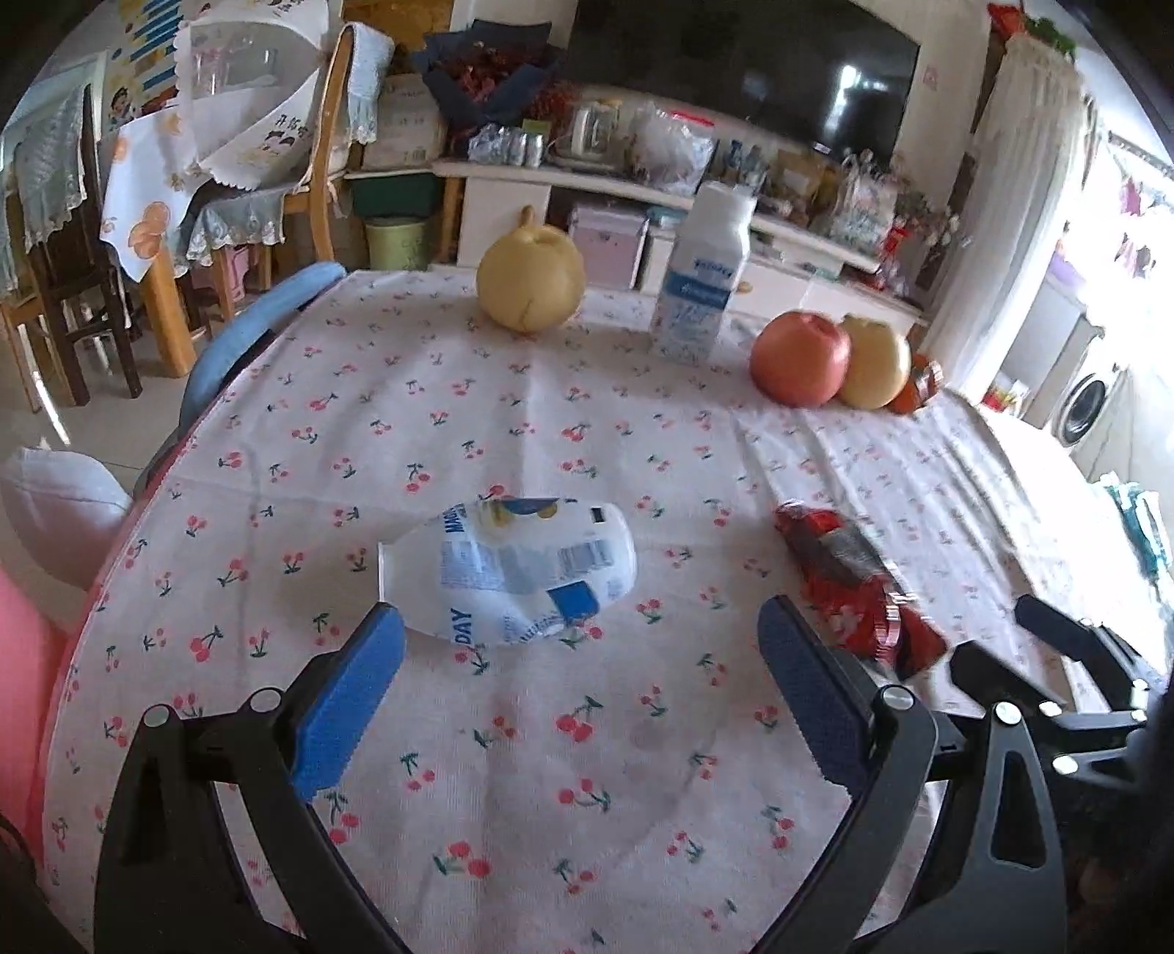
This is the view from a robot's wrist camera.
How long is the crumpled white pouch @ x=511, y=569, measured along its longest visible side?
93 millimetres
